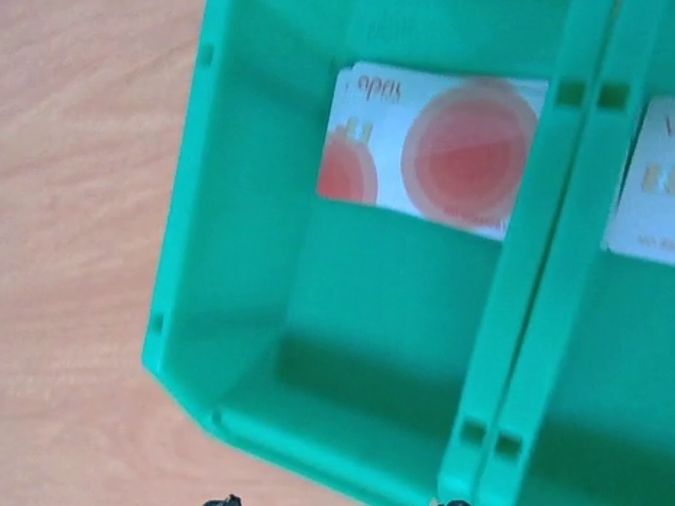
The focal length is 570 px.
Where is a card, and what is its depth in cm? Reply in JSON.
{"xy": [425, 145], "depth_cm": 22.4}
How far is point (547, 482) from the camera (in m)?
0.22
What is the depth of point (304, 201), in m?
0.25
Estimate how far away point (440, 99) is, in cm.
22.0
